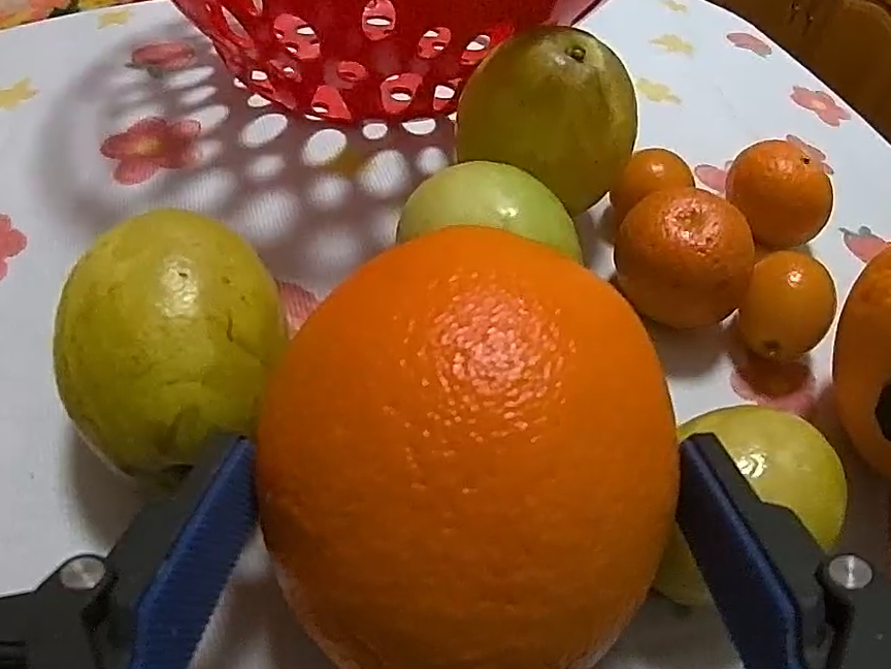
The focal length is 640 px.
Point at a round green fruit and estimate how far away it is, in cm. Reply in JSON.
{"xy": [494, 195], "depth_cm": 16.2}
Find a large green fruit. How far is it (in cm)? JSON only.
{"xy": [546, 106], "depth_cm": 18.3}
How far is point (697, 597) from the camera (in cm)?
12.2
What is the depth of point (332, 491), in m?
0.085
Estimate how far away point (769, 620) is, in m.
0.068
